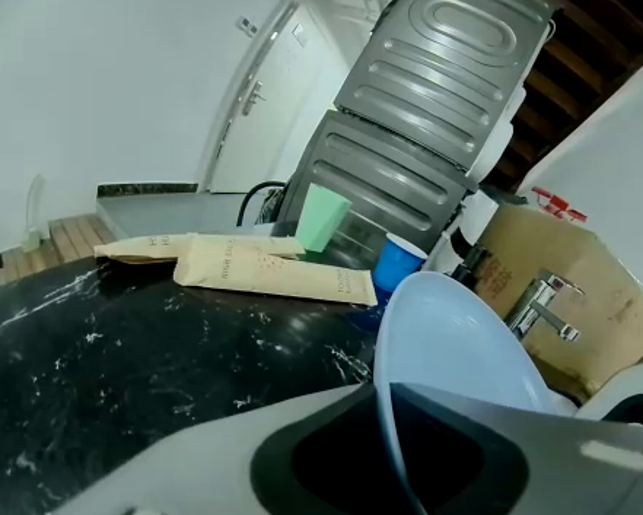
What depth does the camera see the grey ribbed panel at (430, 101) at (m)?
It's roughly 0.514 m from the lens.
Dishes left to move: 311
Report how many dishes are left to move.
311 dishes
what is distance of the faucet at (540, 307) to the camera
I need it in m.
I'd say 0.247 m.
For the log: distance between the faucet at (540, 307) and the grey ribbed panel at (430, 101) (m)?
0.605 m
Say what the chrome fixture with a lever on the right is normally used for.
dispensing water
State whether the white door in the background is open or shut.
shut
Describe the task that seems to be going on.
A white plate or shallow dish is being handled by the gripper near a countertop.
